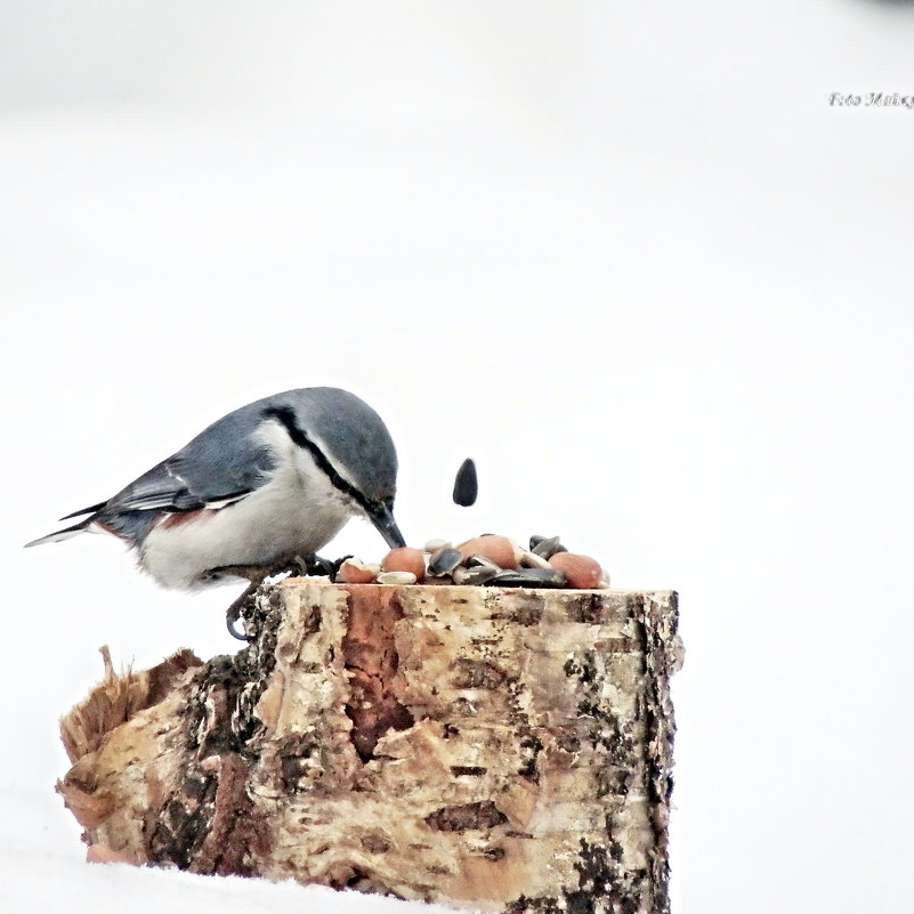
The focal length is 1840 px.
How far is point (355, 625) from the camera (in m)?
0.503
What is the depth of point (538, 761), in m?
0.494
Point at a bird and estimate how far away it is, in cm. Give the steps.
Location: (253, 494)
Edge pixels: (26, 544), (393, 443)
Apparent size = √((393 − 26)² + (544 − 443)²) = 381 px
Real size ≈ 12.6 cm
Distance = focal length × real size ÷ apparent size = 1840 × 12.6 ÷ 381 = 60.9 cm
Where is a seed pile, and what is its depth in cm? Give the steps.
Location: (479, 566)
Edge pixels: (334, 571), (598, 566)
Apparent size = √((598 − 334)² + (571 − 566)²) = 264 px
Real size ≈ 7.5 cm
Distance = focal length × real size ÷ apparent size = 1840 × 7.5 ÷ 264 = 52.3 cm
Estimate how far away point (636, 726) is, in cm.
49.8
